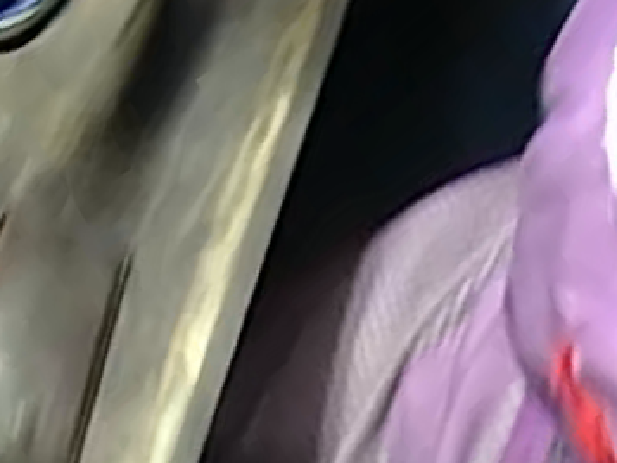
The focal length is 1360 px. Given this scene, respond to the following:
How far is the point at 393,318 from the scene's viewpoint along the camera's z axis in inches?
25.61

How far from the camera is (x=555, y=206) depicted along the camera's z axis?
347 millimetres

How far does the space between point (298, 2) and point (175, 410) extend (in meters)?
0.20

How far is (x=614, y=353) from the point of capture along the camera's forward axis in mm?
322

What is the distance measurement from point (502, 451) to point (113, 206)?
0.17 meters

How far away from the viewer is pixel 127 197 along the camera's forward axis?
0.53m

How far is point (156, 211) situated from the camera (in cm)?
52.4

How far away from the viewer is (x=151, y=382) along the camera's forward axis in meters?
0.49

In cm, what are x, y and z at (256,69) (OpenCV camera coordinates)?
(-2.2, -6.6, 56.2)

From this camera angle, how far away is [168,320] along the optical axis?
1.641 feet

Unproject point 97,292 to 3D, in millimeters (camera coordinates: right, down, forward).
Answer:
(-77, 22, 492)

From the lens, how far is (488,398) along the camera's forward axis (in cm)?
54.5

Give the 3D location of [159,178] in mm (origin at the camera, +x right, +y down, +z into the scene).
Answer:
(-59, -21, 533)

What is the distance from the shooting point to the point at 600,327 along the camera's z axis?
328 millimetres

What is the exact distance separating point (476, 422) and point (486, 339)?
0.03 meters

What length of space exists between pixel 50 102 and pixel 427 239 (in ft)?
0.68
